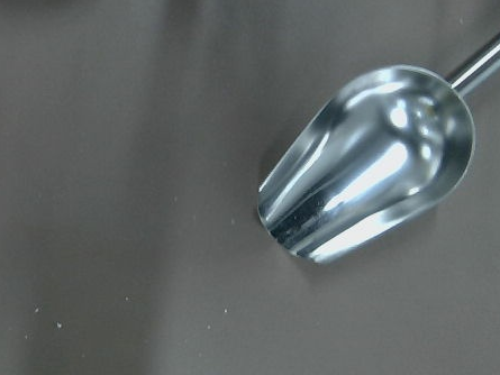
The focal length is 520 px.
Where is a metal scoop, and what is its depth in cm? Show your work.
Location: (384, 151)
Edge pixels: (382, 69), (448, 192)
Size in pixels = sqrt((448 - 382)^2 + (192 - 69)^2) = 140 px
Actual size: about 8.9 cm
Depth = focal length * actual size / size in pixels = 520 * 8.9 / 140 = 33.1 cm
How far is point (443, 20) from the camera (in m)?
0.380
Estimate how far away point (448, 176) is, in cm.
33.3
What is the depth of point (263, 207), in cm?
36.0
